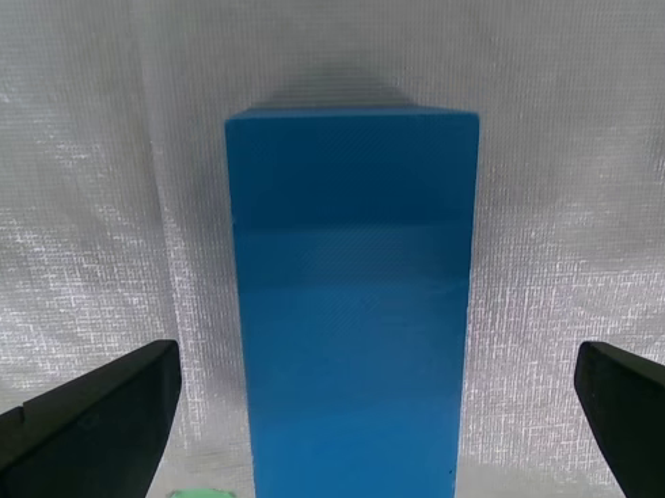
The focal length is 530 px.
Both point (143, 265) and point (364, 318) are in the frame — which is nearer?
point (364, 318)

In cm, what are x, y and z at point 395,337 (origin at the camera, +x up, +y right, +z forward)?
(-1.5, 1.1, 9.2)

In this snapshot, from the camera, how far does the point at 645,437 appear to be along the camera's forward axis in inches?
3.33

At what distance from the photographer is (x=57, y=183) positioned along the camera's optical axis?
11.7 cm

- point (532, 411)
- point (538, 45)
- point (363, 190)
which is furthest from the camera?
point (532, 411)

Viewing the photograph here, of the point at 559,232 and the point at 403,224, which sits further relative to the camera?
the point at 559,232

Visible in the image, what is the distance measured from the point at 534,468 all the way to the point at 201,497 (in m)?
0.094

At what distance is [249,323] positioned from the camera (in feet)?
0.292

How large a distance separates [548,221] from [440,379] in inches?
2.15

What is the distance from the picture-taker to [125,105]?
4.46 inches

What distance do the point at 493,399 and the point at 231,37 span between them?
0.110 m

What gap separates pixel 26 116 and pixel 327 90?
64 millimetres

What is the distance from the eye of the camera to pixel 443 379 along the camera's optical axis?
0.095m

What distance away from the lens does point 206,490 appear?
0.143m

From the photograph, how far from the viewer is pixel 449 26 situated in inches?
4.46

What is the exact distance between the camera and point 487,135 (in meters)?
0.120

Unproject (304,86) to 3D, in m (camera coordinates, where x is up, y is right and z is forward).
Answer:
(0.034, -0.006, 0.115)

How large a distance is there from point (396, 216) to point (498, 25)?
0.056 meters

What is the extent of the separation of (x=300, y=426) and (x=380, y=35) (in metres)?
0.080

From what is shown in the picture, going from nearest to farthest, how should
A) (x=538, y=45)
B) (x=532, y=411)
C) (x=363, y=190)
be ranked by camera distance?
1. (x=363, y=190)
2. (x=538, y=45)
3. (x=532, y=411)

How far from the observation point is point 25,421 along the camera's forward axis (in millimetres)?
67

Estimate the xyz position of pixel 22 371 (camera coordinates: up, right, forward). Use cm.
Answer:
(-3.0, -7.7, 12.9)
